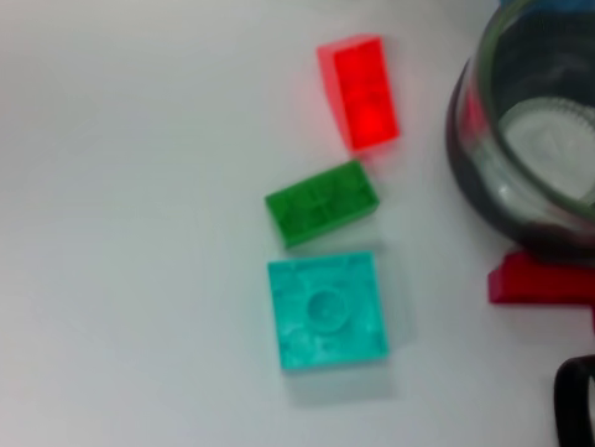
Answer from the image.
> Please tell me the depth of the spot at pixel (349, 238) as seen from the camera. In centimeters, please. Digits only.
24.0
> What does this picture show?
Red, green and teal toy blocks lie on a pale surface, with a round, open container and some dark red and black parts at the right edge.
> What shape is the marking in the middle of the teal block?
A circle
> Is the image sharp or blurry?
It is somewhat blurry, with soft edges and little fine detail.
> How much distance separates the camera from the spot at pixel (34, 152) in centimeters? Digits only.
24.3
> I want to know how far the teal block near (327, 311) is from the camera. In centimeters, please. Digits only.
22.4
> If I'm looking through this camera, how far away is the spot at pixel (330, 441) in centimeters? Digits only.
22.2
